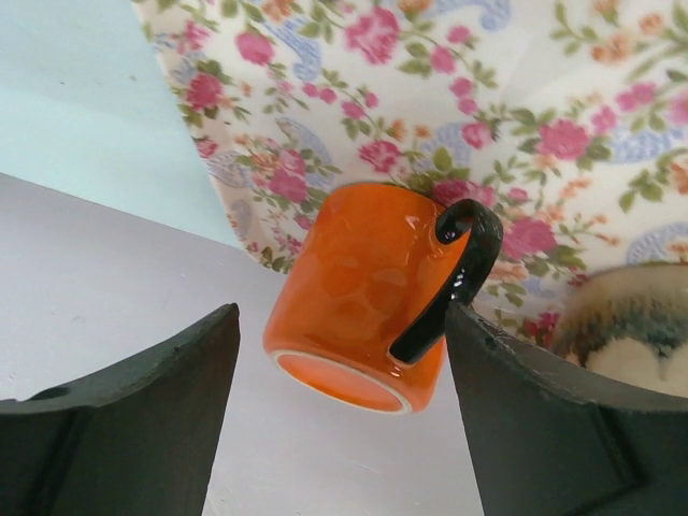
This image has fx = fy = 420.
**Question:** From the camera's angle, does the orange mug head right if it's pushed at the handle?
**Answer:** yes

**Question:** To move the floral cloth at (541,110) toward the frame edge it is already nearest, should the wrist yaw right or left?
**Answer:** left

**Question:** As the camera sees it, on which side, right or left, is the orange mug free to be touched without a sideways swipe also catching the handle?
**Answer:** left

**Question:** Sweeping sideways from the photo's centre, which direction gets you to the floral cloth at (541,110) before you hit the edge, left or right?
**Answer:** right

